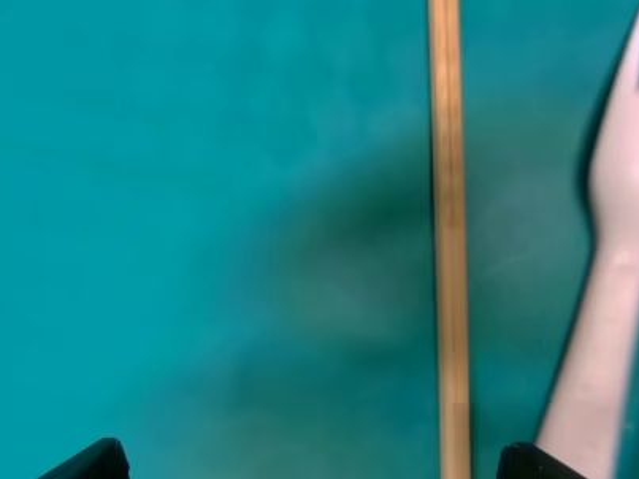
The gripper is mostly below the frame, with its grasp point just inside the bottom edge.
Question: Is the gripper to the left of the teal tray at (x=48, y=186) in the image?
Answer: No

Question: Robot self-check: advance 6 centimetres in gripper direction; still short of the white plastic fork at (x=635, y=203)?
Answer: No

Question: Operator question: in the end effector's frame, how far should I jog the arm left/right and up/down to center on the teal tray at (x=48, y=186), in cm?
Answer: Move 8.3 centimetres left and 3.2 centimetres up.

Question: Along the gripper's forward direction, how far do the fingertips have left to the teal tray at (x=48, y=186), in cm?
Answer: 8.5 centimetres or so.

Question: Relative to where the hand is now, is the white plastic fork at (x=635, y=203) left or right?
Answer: Right!

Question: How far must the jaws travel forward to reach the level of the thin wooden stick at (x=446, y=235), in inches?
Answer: About 2.2 inches, forward only.

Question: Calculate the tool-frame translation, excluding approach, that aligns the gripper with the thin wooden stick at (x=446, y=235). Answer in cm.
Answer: You'd move 3.5 centimetres right and 2.6 centimetres up.

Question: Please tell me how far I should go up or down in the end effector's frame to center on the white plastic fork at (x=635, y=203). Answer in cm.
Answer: Shift 3.9 centimetres up.

